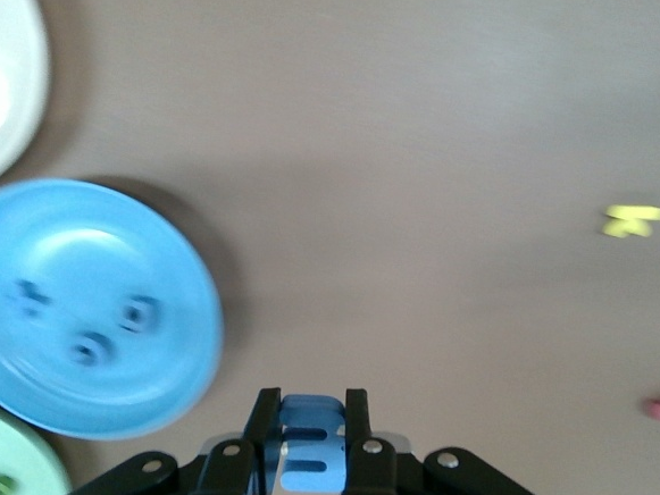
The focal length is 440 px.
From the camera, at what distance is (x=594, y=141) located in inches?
11.83

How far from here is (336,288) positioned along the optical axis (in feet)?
1.098

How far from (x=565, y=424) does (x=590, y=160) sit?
219 millimetres

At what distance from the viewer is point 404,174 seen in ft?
1.018

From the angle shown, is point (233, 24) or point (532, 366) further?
point (532, 366)

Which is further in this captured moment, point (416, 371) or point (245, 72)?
point (416, 371)

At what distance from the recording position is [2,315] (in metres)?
0.336

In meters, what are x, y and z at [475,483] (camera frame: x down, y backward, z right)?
(0.054, -0.098, 0.033)

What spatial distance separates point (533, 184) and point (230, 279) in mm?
233

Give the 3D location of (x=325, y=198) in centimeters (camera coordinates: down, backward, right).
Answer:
(-3.5, -31.7, -0.3)

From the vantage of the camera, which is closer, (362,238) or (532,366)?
(362,238)

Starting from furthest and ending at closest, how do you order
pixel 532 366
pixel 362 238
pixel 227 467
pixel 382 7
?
pixel 532 366, pixel 362 238, pixel 382 7, pixel 227 467

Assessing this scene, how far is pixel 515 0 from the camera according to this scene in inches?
10.99

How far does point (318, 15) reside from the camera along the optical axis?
28.5 cm

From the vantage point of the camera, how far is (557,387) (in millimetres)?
352

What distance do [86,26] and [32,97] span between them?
0.058 meters

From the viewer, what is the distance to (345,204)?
12.49 inches

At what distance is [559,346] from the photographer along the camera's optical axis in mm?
342

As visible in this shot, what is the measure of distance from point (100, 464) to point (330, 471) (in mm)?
327

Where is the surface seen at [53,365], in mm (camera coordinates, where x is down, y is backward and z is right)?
(92, -346, -216)

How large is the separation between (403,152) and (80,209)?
0.229 meters

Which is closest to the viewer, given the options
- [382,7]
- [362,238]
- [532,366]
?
[382,7]

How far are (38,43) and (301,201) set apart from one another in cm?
18.9
